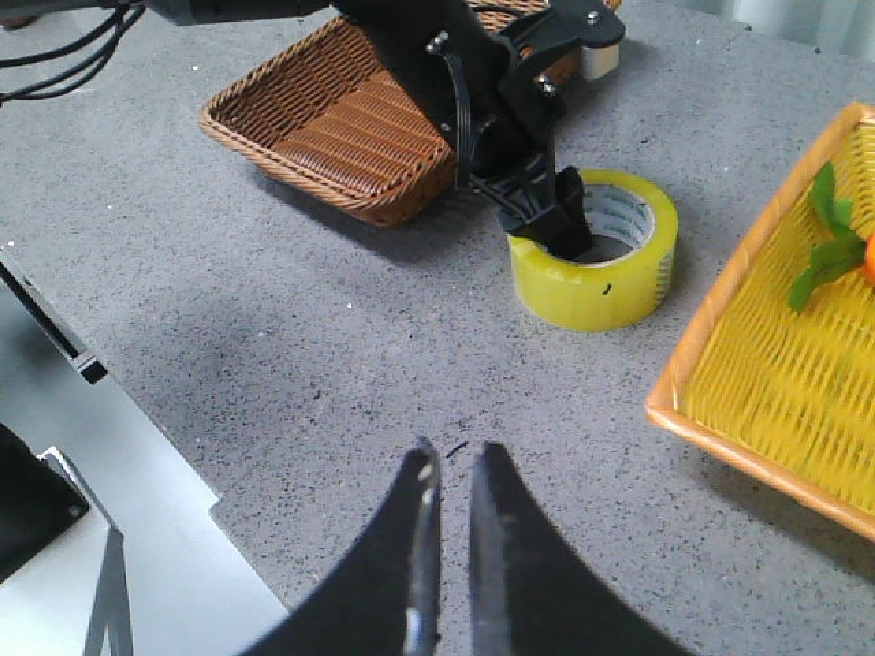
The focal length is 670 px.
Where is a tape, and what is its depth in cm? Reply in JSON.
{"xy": [609, 294], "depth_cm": 42.6}
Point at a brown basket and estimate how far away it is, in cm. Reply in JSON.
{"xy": [320, 116], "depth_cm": 66.4}
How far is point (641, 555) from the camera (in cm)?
35.2
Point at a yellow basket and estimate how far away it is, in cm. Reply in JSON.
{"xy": [767, 386], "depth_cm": 38.5}
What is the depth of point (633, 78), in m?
0.627
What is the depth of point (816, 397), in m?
0.379
